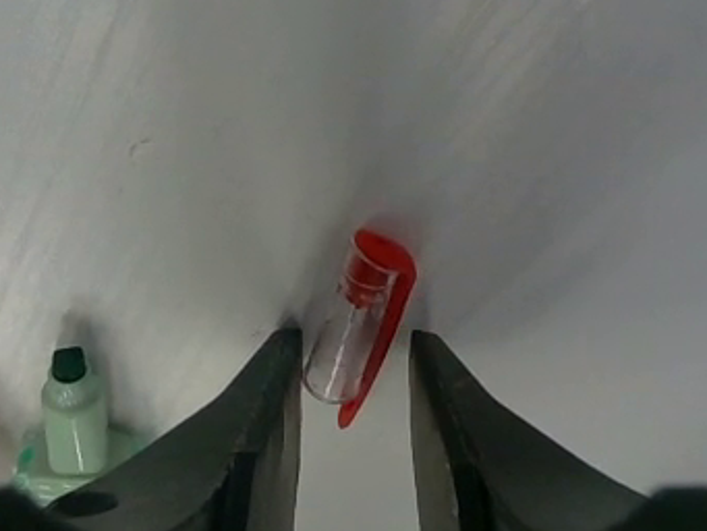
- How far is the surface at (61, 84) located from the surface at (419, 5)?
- They're about 5 centimeters apart.
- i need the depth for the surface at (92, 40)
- Roughly 10 centimeters from the viewpoint.
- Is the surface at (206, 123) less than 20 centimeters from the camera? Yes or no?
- Yes.
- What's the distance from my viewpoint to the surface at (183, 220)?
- About 12 centimeters from the camera.
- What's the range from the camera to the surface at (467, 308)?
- The depth is 14 centimeters.
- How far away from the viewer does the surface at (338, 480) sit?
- Roughly 18 centimeters.
